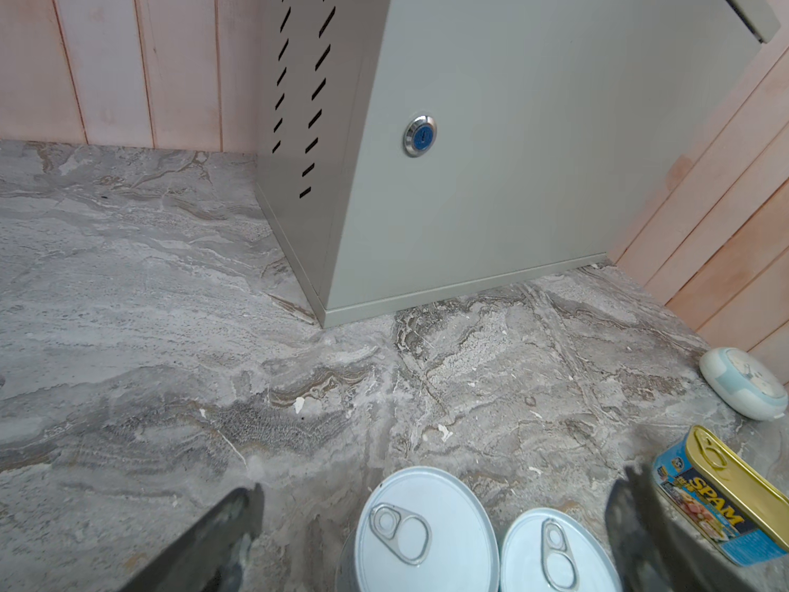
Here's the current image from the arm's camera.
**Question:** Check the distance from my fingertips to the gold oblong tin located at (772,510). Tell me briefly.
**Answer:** 36.9cm.

